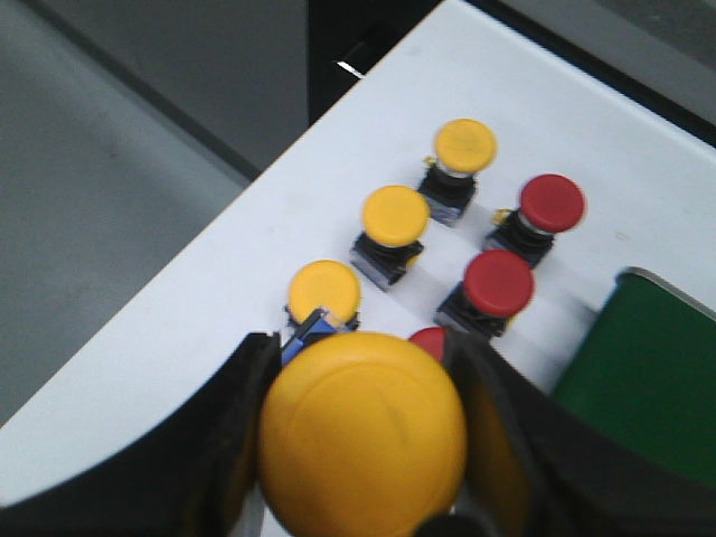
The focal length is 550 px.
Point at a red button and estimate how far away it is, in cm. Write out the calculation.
Position in the image: (553, 201)
Endpoints: (520, 203), (584, 203)
Size in the image = 584 - 520 = 64 px
Real size ~ 3.6 cm
Depth = focal length * real size / size in the image = 550 * 3.6 / 64 = 30.9 cm
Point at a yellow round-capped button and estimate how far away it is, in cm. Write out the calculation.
Position in the image: (396, 213)
Endpoints: (363, 216), (429, 216)
Size in the image = 429 - 363 = 66 px
Real size ~ 3.7 cm
Depth = focal length * real size / size in the image = 550 * 3.7 / 66 = 30.8 cm
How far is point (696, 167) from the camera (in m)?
0.418
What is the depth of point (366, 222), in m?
0.302
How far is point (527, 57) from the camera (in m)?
0.456
